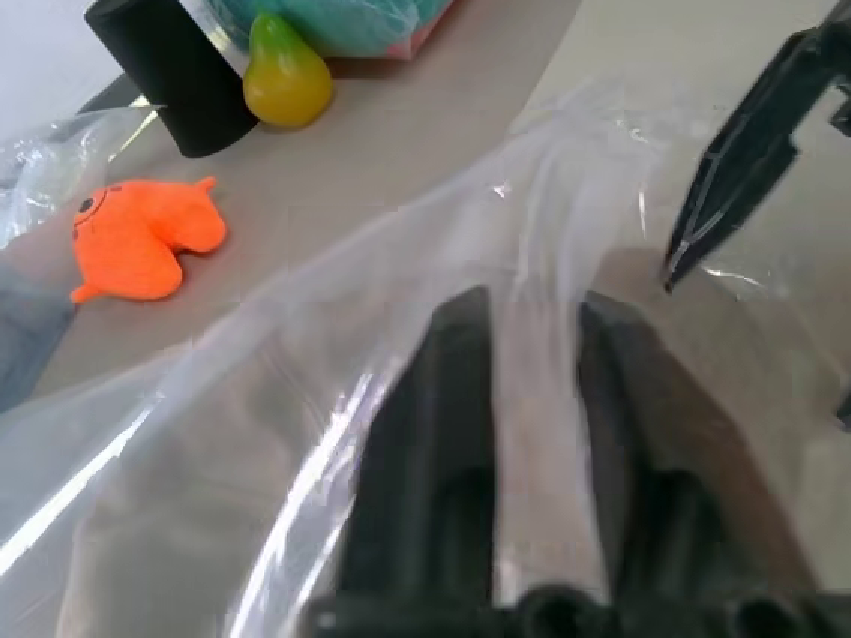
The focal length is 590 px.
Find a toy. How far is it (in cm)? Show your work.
Location: (131, 225)
Edges: (75, 243), (224, 236)
Apparent span = √((224 − 75)² + (243 − 236)²) = 149 px
True span ≈ 7.6 cm
Depth = focal length × true span ÷ apparent span = 590 × 7.6 ÷ 149 = 30.1 cm
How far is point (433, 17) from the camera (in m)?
0.371
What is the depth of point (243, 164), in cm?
38.2
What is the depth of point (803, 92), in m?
0.155
